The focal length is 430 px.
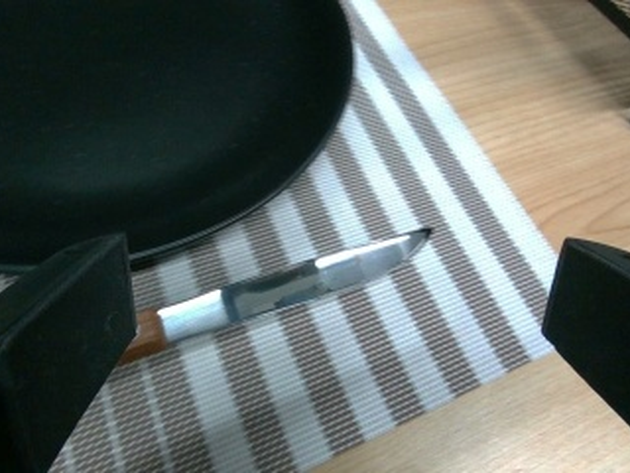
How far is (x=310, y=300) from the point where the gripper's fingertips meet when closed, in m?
0.041

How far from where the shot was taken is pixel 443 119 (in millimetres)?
206

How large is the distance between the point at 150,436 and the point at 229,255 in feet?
0.209

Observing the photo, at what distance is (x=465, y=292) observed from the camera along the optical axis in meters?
0.163

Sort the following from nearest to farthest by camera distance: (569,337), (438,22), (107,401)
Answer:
(569,337), (107,401), (438,22)

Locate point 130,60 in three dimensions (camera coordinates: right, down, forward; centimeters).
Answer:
(-8.1, -7.8, 18.5)

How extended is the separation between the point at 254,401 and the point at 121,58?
0.155 m

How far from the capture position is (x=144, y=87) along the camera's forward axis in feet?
0.587

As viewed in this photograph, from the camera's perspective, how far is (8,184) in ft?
0.485

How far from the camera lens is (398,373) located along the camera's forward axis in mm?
145

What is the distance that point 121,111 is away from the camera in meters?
0.172

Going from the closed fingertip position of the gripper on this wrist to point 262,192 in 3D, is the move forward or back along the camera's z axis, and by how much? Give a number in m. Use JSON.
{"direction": "forward", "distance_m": 0.032}

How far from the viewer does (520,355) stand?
0.155m

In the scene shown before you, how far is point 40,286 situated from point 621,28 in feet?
0.874

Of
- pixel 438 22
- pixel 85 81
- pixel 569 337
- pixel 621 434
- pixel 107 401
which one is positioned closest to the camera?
pixel 569 337

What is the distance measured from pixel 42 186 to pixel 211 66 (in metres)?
0.088

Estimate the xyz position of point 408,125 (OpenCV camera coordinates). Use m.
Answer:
(0.043, -0.052, 0.200)

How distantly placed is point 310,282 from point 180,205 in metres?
0.053

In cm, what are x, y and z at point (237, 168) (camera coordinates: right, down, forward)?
(-3.0, -2.6, 16.3)

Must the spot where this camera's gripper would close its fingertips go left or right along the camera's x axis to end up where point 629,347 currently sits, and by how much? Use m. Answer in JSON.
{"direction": "right", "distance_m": 0.045}

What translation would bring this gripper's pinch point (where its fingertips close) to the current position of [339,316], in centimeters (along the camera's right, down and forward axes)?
(0.3, 2.1, 3.8)

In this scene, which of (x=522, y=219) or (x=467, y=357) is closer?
(x=467, y=357)

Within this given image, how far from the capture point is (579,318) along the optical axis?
0.079 metres

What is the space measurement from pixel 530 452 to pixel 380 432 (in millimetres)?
50

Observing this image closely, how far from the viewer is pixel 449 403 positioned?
0.470 feet

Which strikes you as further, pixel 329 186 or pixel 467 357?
pixel 329 186

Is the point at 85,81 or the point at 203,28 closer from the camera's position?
the point at 85,81
